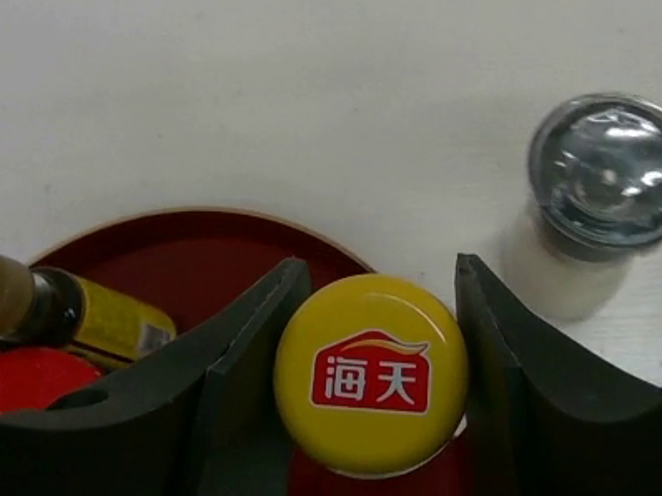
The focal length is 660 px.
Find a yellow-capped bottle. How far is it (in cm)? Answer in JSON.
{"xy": [371, 372], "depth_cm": 10.2}
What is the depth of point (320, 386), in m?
0.102
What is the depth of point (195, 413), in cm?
7.0
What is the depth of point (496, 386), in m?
0.087
